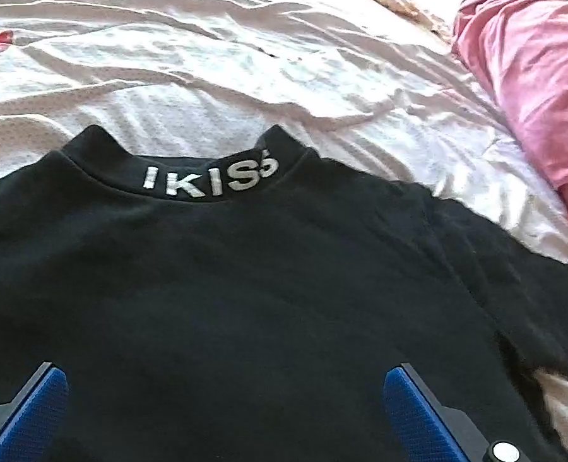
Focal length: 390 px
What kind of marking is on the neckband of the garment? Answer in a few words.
White capital letters
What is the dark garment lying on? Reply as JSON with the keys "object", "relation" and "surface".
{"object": "black garment", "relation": "on", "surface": "wrinkled whitish sheet"}
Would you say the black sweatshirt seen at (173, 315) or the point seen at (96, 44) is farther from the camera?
point seen at (96, 44)
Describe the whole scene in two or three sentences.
A dark long-sleeved top is spread out over a pale, rumpled sheet, with its collar toward the top of the view. Some pink fabric-like material sits in the upper right corner. Two blue gripper fingers reach in from the bottom edge.
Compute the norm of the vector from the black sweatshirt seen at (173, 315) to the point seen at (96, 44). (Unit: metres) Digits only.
0.275
